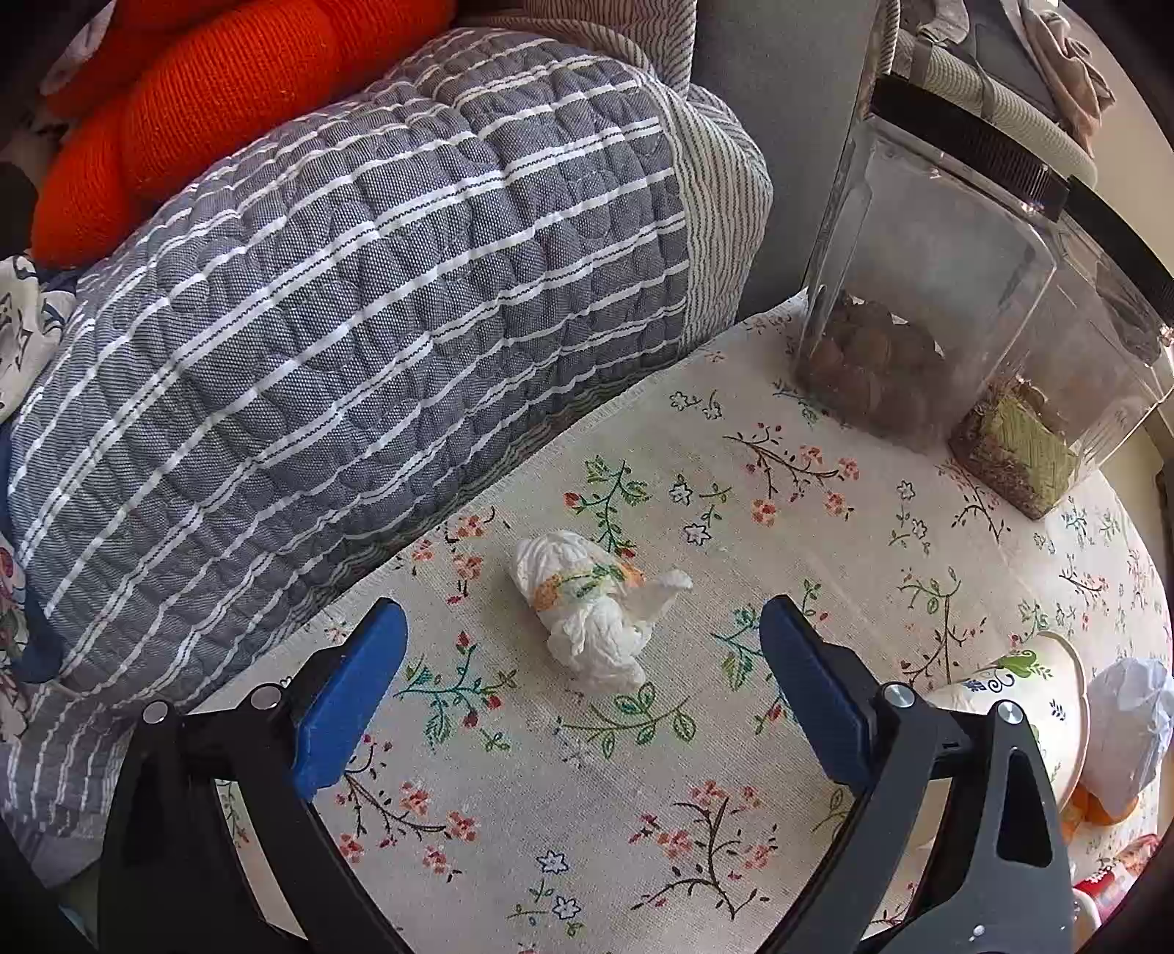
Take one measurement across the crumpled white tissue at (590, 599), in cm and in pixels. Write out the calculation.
Actual size ≈ 3.7 cm
Edges: (566, 669), (608, 552)
Size in the image = sqrt((608 - 566)^2 + (669 - 552)^2) = 124 px
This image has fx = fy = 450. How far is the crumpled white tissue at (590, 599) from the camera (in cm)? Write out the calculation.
Depth = focal length * actual size / size in the image = 450 * 3.7 / 124 = 13.4 cm
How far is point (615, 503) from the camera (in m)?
0.169
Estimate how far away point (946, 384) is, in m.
0.158
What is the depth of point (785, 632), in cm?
9.3
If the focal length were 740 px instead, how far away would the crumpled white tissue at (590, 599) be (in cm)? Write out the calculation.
Depth = focal length * actual size / size in the image = 740 * 3.7 / 124 = 22.1 cm
